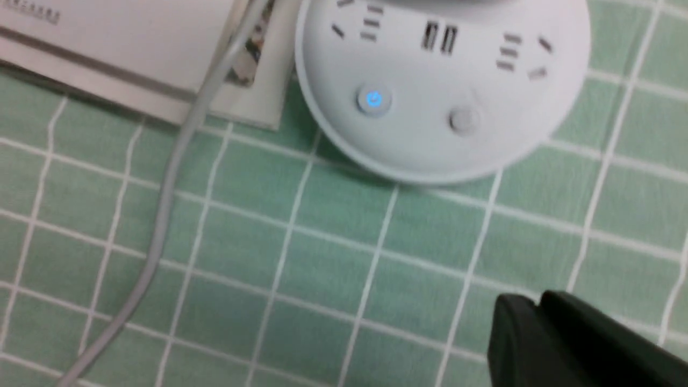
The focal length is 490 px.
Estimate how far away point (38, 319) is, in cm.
27.4
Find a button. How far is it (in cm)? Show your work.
Position in the image: (373, 98)
Opposite edges: (357, 99), (391, 101)
Apparent span = sqrt((391 - 357)^2 + (101 - 99)^2) = 34 px
Physical span: about 1.6 cm
Depth = focal length * physical span / apparent span = 490 * 1.6 / 34 = 23.1 cm
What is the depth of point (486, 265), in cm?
25.2
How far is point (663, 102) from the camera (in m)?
0.245
